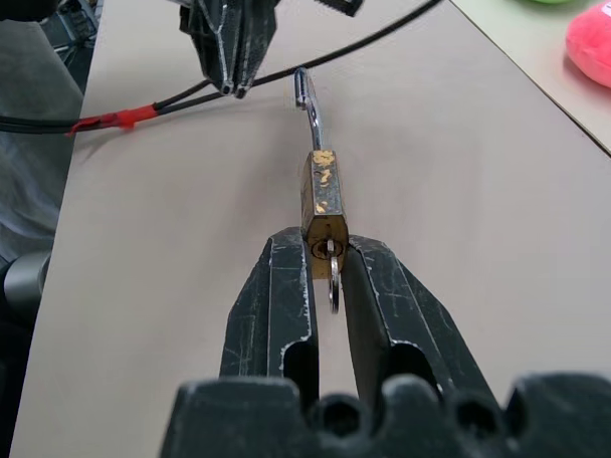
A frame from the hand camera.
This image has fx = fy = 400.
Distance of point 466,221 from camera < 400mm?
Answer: Yes.
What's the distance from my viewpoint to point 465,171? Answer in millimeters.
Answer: 283mm.
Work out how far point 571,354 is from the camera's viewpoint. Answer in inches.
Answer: 8.0in.
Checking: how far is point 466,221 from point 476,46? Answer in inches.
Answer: 8.7in.
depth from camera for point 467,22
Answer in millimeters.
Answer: 411mm.
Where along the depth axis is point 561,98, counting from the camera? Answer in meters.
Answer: 0.325m.
